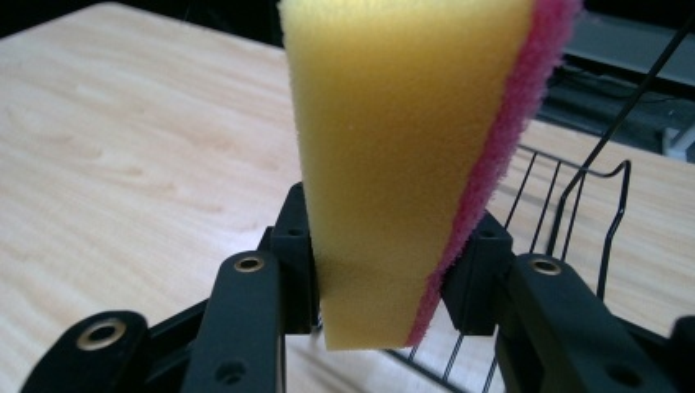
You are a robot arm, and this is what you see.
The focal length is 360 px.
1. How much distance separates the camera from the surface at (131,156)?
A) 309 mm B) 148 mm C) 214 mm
A)
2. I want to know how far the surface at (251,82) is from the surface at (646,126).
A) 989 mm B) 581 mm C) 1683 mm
C)
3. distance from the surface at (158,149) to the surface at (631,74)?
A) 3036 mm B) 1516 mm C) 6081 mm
B)
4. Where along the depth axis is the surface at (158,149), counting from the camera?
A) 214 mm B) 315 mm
B)
